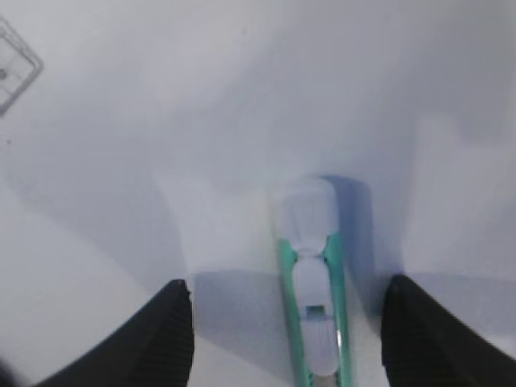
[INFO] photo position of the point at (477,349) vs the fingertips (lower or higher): lower
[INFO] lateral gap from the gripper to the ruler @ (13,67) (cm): left by 6.6
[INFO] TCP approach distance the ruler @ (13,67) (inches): 0.6
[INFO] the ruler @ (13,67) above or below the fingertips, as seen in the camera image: above
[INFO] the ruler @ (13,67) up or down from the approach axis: up
